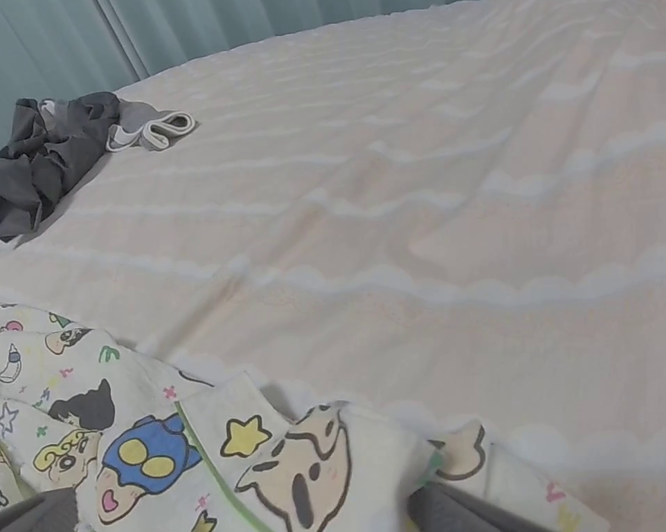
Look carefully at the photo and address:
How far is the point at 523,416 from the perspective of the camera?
136 millimetres

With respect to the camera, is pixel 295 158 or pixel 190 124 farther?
pixel 190 124

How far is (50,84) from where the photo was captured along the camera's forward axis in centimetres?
137.4

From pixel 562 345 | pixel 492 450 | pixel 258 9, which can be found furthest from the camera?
pixel 258 9

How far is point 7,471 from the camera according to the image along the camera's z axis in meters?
0.123

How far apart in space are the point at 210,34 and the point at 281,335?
1.500 meters

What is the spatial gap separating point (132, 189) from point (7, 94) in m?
1.993

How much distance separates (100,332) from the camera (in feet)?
0.657

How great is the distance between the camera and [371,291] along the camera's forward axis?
0.206 m

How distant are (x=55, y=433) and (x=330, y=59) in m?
0.712

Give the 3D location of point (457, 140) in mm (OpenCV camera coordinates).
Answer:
(106, -104, 299)

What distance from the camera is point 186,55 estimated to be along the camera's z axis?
1.326 meters

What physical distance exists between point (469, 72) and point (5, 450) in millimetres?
556

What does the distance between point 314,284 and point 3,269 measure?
0.467 meters

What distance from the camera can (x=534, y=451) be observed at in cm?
12.5

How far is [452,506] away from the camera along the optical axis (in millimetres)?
75

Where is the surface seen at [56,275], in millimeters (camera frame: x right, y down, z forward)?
(-292, 3, 309)

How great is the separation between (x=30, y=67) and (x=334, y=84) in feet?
6.063

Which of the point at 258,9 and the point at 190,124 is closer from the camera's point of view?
the point at 190,124

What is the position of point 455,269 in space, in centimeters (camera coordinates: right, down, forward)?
(6.7, 0.1, 20.0)

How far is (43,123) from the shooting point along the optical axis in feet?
1.674

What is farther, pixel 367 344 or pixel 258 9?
pixel 258 9

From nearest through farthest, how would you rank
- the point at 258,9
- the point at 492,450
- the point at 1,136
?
1. the point at 492,450
2. the point at 258,9
3. the point at 1,136
